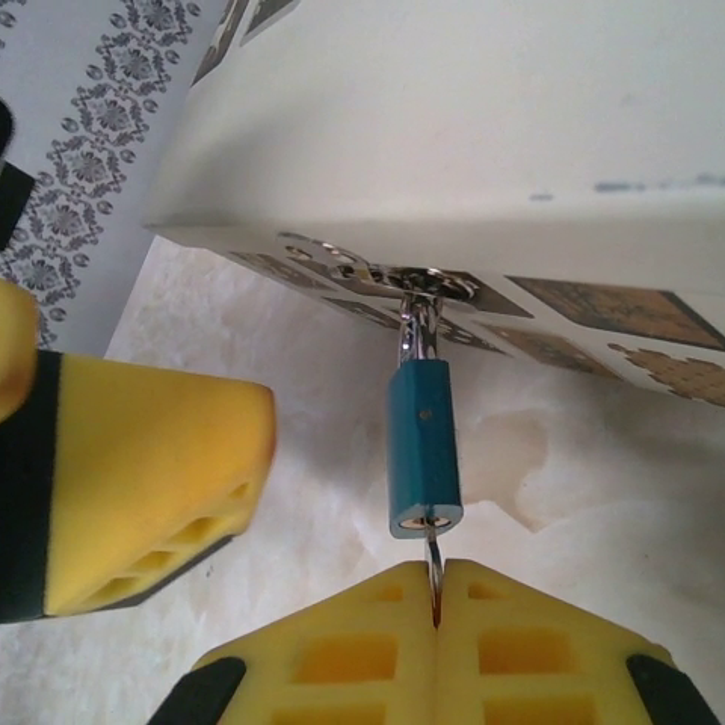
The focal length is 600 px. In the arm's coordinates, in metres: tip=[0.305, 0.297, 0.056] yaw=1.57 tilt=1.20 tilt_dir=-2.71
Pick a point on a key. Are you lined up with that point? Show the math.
Key: pixel (432, 556)
Where the gripper would land, going straight down: (593, 622)
Error right in the picture ≈ 0.005 m (measured in the arm's xy plane; from this camera angle, the point appears left of the landing spot)
Error up in the picture ≈ 0.004 m
Picture right, in the arm's axes = (cos(yaw), sin(yaw)) = (cos(1.57), sin(1.57)) = (0.001, 1.000)
Picture up, in the arm's axes = (-sin(yaw), cos(yaw)) = (-1.000, 0.001)
Move = error right × picture right + error up × picture up = 0.005 × (0.001, 1.000) + 0.004 × (-1.000, 0.001) = (-0.004, 0.005) m
Target = tip + move = (0.305, 0.297) + (-0.004, 0.005) = (0.301, 0.302) m
Length of the move = √((-0.004)² + 0.005²) = 0.006 m
Lined up (within 0.02 m)? 0.006 < 0.02, so yes
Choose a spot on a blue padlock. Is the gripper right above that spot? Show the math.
Blue padlock: pixel (425, 450)
Where the gripper would land, going straight down: (593, 622)
Error right in the picture ≈ 0.010 m (measured in the arm's xy plane; from this camera angle, the point appears left of the landing spot)
Error up in the picture ≈ 0.017 m
Picture right, in the arm's axes = (cos(yaw), sin(yaw)) = (cos(1.57), sin(1.57)) = (0.001, 1.000)
Picture up, in the arm's axes = (-sin(yaw), cos(yaw)) = (-1.000, 0.001)
Move = error right × picture right + error up × picture up = 0.010 × (0.001, 1.000) + 0.017 × (-1.000, 0.001) = (-0.017, 0.010) m
Target = tip + move = (0.305, 0.297) + (-0.017, 0.010) = (0.288, 0.307) m
Length of the move = √((-0.017)² + 0.010²) = 0.01972 m
Lined up (within 0.02 m)? 0.01972 < 0.02, so yes
